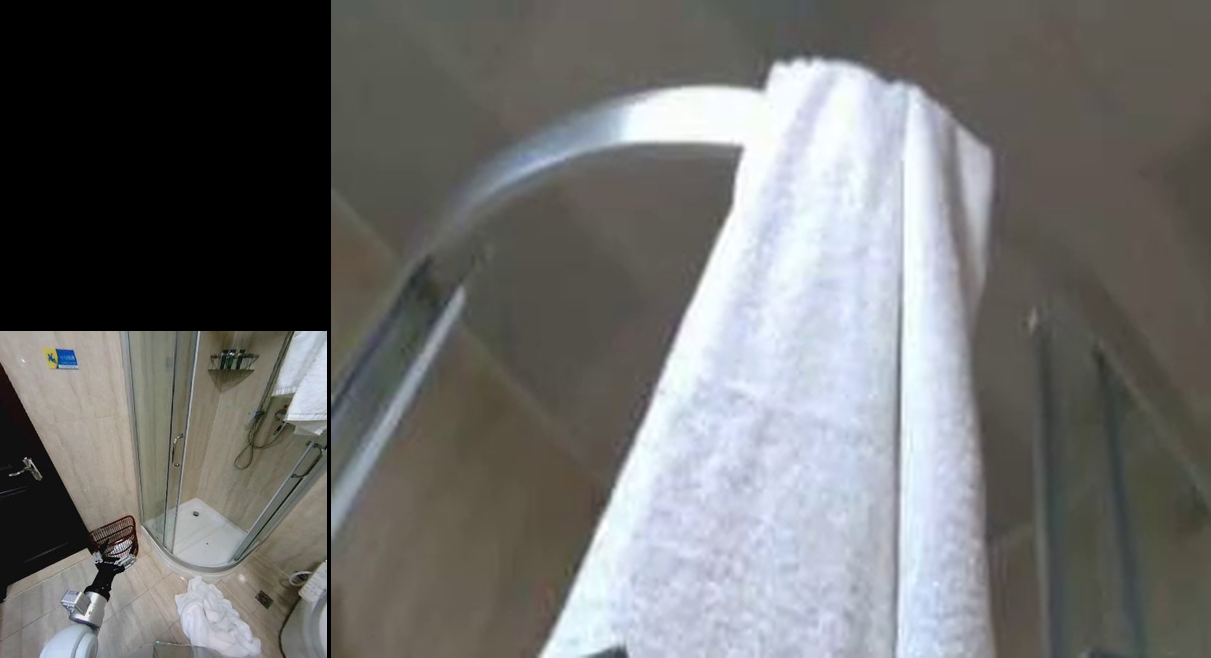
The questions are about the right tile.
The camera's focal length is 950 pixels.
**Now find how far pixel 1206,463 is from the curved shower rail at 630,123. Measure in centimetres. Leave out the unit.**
59

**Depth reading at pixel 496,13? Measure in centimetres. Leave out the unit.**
122

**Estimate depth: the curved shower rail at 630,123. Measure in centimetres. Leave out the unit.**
83

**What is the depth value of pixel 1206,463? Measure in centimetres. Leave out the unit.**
89

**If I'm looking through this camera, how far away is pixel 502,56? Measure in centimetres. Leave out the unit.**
125

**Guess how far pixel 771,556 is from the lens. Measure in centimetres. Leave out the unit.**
41

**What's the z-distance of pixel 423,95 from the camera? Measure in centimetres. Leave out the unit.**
129

